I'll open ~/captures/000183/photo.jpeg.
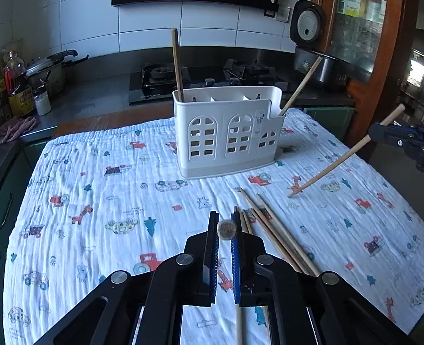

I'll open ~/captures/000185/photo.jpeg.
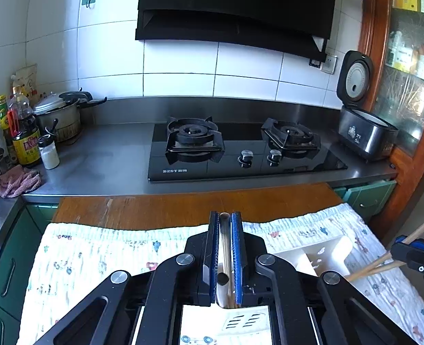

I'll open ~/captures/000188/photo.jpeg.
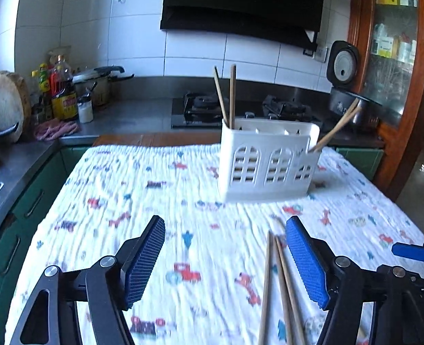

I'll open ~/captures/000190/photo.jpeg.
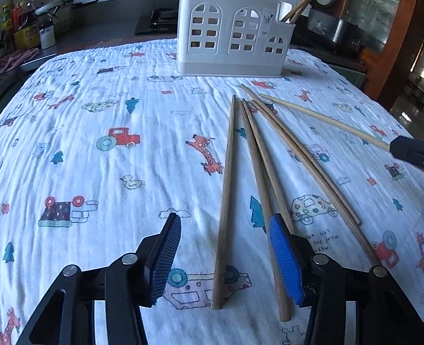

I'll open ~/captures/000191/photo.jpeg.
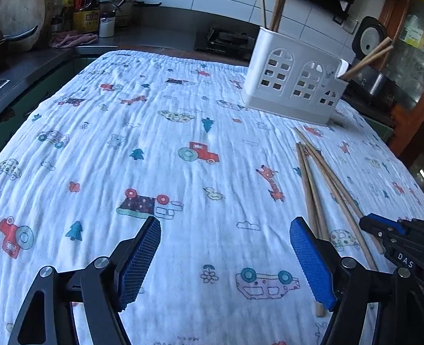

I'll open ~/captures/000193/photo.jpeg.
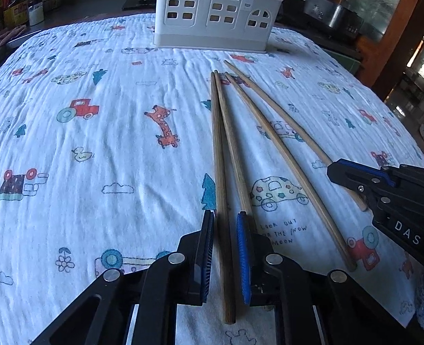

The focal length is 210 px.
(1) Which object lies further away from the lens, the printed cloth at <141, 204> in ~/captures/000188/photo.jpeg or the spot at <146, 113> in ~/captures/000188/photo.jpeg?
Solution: spot at <146, 113> in ~/captures/000188/photo.jpeg
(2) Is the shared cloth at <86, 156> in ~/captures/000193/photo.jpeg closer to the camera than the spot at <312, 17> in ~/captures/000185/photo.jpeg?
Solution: Yes.
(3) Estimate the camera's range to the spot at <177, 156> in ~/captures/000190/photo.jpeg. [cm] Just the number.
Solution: 18.7
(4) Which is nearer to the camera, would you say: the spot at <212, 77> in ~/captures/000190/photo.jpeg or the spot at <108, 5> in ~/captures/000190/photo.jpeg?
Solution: spot at <212, 77> in ~/captures/000190/photo.jpeg
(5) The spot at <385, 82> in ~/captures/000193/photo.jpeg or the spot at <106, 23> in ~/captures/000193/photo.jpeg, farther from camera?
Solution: spot at <385, 82> in ~/captures/000193/photo.jpeg
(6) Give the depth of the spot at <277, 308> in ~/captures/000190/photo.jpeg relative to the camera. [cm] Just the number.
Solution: 10.9
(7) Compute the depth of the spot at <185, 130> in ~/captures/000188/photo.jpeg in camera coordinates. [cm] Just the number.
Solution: 72.8
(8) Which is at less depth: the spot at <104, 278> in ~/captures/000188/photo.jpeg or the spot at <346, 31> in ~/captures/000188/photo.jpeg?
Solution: spot at <104, 278> in ~/captures/000188/photo.jpeg
